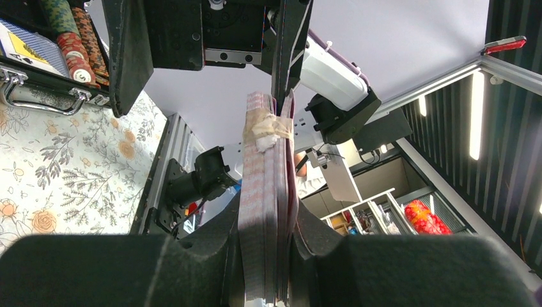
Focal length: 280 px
Q: How far into the scene is the spot at pixel <154, 93>, counting from the camera?
A. 772 mm B. 403 mm
A: A
Q: Is it the case that the spot at pixel <500, 219> is closer to the camera than the spot at pixel <500, 25>?
A. No B. Yes
A: A
Q: Please report the distance between the lens and the spot at pixel <475, 184>.
A. 3617 mm B. 1818 mm
A: A
Q: The spot at pixel <153, 36> and the spot at pixel <17, 47>: how much farther off is the second one?
A. 310 mm B. 157 mm C. 613 mm
A: B
Q: What distance separates the spot at pixel <69, 123> from the camera?
A. 700 mm B. 251 mm C. 419 mm
A: C
Q: Compute the norm of the vector from the spot at pixel <475, 184> to the spot at pixel <154, 93>.
A. 4194 mm B. 8938 mm
A: A
